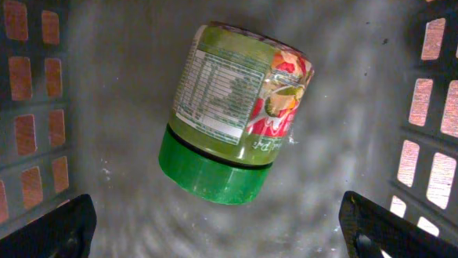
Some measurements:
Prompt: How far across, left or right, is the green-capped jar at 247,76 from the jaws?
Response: right by 1.3 centimeters

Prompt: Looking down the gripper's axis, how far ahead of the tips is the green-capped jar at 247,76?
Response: 4.0 centimeters

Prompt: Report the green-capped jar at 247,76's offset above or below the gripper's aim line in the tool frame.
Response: up by 3.8 centimeters

